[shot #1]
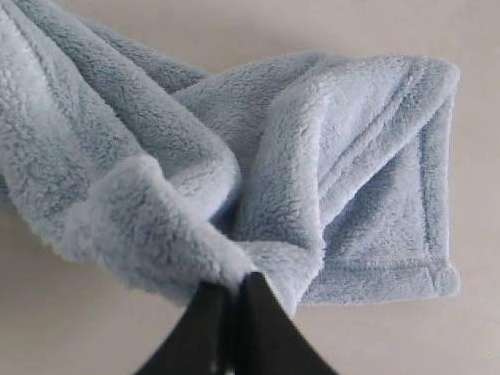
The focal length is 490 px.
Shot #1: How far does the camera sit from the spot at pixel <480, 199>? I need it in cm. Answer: 31.5 cm.
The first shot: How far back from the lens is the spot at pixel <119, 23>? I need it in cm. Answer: 26.1 cm.
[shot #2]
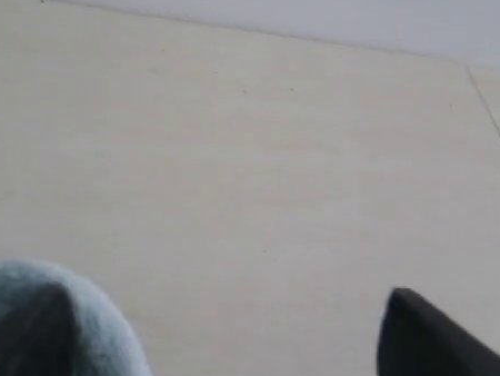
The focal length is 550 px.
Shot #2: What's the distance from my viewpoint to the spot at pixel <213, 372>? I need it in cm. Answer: 27.1 cm.
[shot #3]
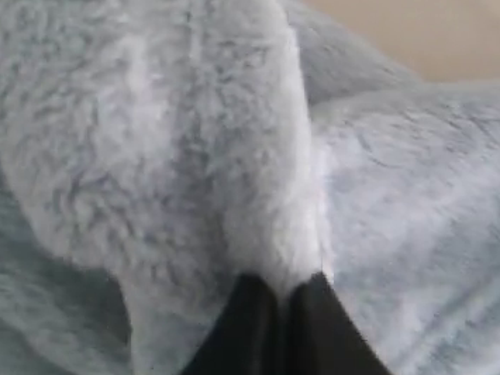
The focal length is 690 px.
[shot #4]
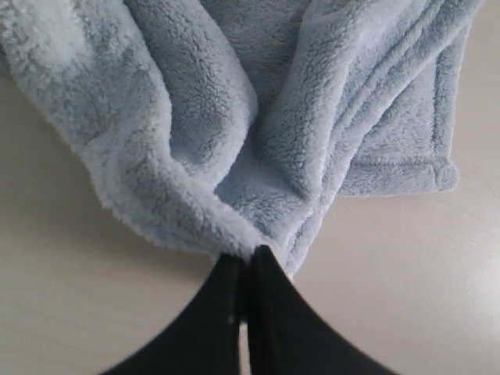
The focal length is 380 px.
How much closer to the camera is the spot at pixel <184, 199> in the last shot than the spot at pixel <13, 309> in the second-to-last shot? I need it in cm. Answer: 4.0 cm.
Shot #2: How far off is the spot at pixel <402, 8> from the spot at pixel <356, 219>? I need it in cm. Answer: 18.1 cm.
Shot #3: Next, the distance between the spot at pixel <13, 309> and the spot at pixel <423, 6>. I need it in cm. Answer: 13.7 cm.
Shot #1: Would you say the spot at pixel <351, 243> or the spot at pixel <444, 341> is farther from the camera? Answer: The spot at pixel <444, 341>.
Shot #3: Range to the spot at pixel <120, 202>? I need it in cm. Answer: 13.0 cm.
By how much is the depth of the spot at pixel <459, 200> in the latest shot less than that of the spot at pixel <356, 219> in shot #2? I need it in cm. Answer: 10.4 cm.
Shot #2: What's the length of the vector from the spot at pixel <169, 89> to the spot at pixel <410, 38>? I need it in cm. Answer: 21.4 cm.
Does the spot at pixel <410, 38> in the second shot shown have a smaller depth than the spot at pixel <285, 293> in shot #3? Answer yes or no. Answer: No.
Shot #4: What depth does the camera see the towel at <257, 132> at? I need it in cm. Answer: 17.8 cm.
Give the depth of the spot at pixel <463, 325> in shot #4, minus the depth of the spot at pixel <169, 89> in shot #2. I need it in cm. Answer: -11.0 cm.
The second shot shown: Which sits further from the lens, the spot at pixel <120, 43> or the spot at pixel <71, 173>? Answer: The spot at pixel <120, 43>.
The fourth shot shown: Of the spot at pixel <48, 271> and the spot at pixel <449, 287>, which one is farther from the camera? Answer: The spot at pixel <449, 287>.
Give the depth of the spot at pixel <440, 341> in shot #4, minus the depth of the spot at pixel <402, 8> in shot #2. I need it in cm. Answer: -17.4 cm.
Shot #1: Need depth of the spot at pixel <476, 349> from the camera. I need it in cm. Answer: 30.4 cm.
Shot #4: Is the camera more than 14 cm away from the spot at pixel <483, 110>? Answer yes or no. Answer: Yes.
